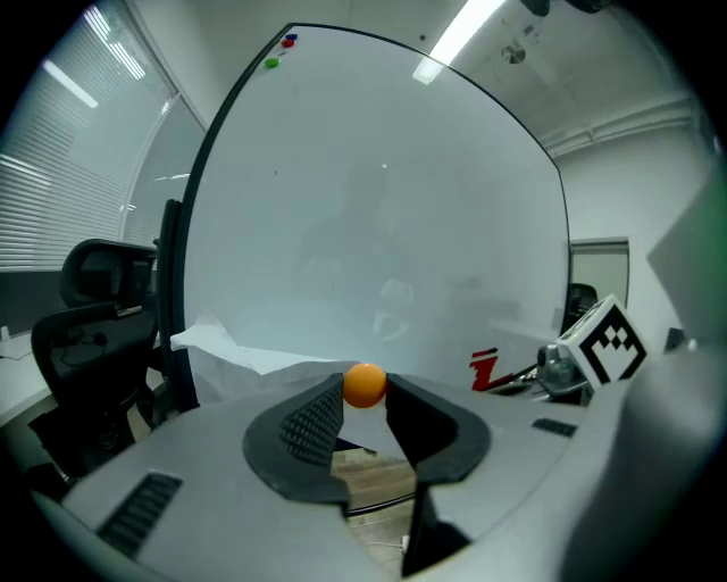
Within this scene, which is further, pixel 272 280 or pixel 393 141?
pixel 393 141

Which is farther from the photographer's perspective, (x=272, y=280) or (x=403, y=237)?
(x=403, y=237)

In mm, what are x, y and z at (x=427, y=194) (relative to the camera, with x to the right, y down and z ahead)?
(100, -149, 236)

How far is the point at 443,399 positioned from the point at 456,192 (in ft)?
1.023

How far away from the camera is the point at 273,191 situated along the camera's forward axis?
18.3 cm

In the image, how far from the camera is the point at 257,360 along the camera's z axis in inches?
7.65

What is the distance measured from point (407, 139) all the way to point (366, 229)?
0.182 meters

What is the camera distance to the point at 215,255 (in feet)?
0.558

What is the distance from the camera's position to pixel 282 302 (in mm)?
199

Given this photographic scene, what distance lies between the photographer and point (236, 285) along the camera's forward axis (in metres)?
0.182

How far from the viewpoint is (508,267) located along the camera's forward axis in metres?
0.312

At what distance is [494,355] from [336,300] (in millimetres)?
380

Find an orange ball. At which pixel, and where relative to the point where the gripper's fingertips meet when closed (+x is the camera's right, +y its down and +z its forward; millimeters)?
[364, 384], offset (-7, 10, -4)

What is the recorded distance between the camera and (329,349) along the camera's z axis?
0.722ft

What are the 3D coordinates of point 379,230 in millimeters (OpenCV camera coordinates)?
(23, -82, 224)

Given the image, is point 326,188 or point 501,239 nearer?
point 326,188

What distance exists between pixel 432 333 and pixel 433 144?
12.94 inches

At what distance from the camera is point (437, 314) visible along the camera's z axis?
10.19 inches
